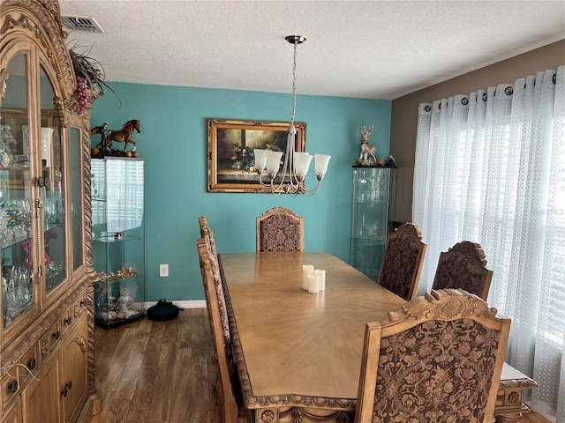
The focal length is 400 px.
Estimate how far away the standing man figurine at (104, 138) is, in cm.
377.0
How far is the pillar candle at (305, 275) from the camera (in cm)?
249.8
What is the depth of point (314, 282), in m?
2.42
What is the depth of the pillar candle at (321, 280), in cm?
247.7
